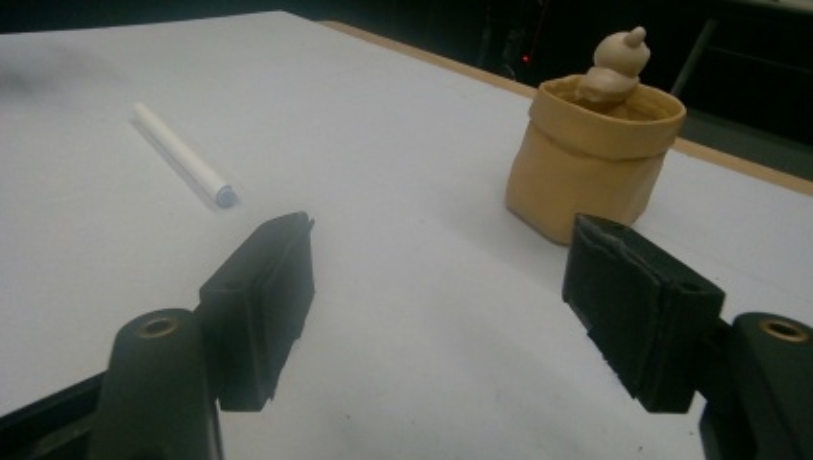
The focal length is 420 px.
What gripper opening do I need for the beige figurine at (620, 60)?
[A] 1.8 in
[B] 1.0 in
B
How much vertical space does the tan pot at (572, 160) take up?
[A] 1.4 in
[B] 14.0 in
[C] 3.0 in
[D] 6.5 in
C
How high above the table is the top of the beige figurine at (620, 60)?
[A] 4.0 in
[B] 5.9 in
A
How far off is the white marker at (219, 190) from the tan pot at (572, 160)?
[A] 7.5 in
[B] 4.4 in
A
